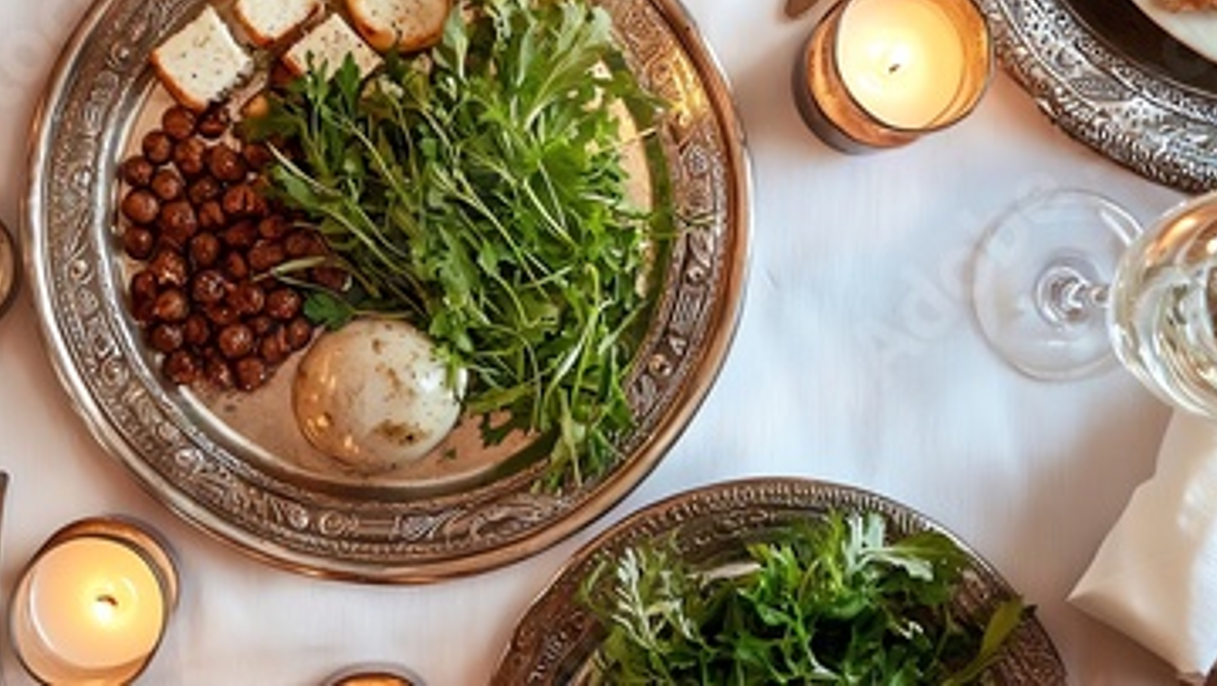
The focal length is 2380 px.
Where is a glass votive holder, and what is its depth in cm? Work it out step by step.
Location: (894, 62)
Edges: (802, 119), (975, 8)
Span in the image = √((975 − 802)² + (119 − 8)²) = 206 px
True span ≈ 8.3 cm
Depth = focal length × true span / span in the image = 2380 × 8.3 / 206 = 95.9 cm
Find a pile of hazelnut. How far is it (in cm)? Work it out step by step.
Location: (214, 255)
Edges: (174, 106), (251, 386)
Span in the image = √((251 − 174)² + (386 − 106)²) = 290 px
True span ≈ 11.7 cm
Depth = focal length × true span / span in the image = 2380 × 11.7 / 290 = 96.0 cm
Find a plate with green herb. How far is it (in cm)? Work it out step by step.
Location: (417, 224)
Edges: (52, 353), (735, 109)
Span in the image = √((735 − 52)² + (353 − 109)²) = 725 px
True span ≈ 29.0 cm
Depth = focal length × true span / span in the image = 2380 × 29.0 / 725 = 95.2 cm
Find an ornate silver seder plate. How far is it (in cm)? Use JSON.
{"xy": [255, 427], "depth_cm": 96.3}
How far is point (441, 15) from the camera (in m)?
0.962
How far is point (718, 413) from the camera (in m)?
0.967
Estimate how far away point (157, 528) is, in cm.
96.1
